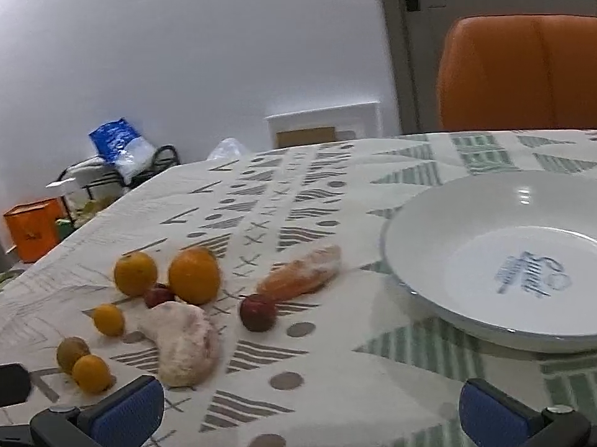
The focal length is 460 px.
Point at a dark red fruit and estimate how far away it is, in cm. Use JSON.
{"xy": [256, 309], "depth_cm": 29.8}
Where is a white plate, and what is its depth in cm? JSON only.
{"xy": [542, 261], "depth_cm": 29.5}
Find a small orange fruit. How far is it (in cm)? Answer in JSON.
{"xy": [194, 273], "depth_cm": 33.2}
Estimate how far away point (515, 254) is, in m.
0.31
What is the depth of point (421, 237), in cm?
31.7
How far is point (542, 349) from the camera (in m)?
0.20
